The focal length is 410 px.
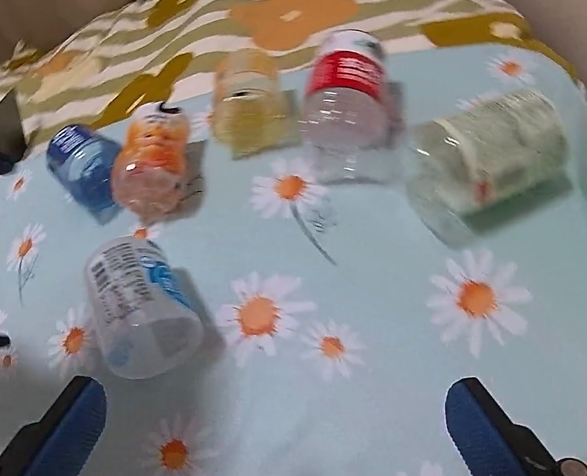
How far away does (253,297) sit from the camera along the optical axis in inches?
10.20

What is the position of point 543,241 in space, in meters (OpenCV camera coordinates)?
(0.162, 0.000, 0.227)

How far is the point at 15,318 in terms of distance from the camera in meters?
0.308

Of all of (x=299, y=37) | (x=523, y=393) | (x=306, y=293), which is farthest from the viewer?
(x=299, y=37)

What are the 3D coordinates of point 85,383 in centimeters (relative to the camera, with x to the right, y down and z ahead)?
(-5.6, 3.8, 9.4)

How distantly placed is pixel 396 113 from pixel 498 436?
0.286 metres

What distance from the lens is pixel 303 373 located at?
0.732ft

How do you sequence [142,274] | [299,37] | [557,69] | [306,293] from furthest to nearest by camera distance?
[299,37], [557,69], [306,293], [142,274]

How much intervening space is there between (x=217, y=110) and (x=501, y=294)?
9.36 inches

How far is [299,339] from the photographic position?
0.773 ft

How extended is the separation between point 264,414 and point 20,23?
73.82 inches

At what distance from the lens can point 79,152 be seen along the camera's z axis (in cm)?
30.8

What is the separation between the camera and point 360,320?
9.15 inches

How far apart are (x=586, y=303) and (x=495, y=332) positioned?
0.066 meters

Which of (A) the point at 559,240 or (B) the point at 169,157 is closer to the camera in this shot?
(A) the point at 559,240

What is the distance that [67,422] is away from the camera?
7.9cm

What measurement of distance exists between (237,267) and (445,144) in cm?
15.7

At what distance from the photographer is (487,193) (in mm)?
219

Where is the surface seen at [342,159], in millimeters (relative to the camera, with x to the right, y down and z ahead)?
(35, -56, 286)

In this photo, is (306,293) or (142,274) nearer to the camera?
(142,274)

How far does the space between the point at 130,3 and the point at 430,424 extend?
62.59 inches

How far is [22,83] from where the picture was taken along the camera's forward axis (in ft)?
3.342

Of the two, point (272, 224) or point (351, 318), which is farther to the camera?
point (272, 224)
